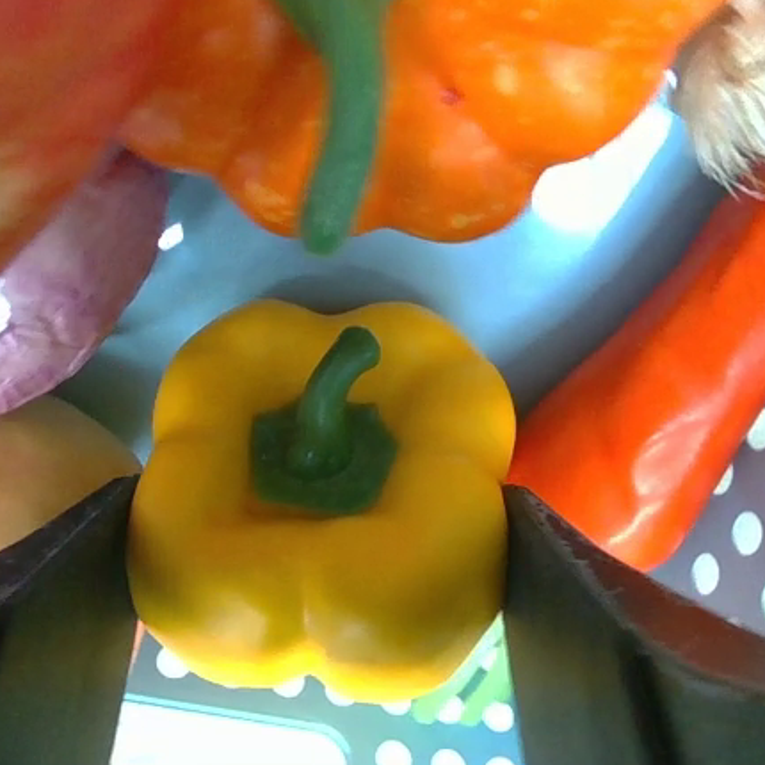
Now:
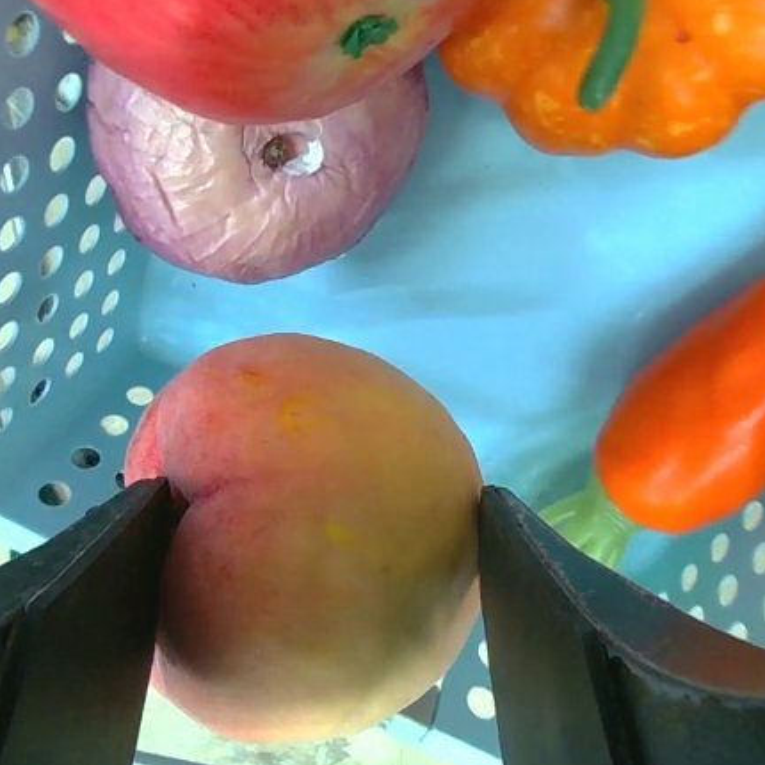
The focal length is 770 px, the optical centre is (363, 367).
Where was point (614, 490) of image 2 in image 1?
hidden
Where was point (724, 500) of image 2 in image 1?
hidden
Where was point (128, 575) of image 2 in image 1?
on the gripper
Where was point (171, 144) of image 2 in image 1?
out of view
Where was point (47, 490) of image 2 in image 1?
out of view
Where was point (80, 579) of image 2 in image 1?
on the gripper
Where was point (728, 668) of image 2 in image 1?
on the gripper
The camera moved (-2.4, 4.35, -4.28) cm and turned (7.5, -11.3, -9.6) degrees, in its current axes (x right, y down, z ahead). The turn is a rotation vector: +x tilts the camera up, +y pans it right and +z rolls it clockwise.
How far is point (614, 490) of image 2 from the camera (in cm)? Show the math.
Same point in image 1: hidden, so can't triangulate
Estimated depth ≈ 19.7 cm
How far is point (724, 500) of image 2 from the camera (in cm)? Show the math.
Same point in image 1: hidden, so can't triangulate
Estimated depth ≈ 18.5 cm
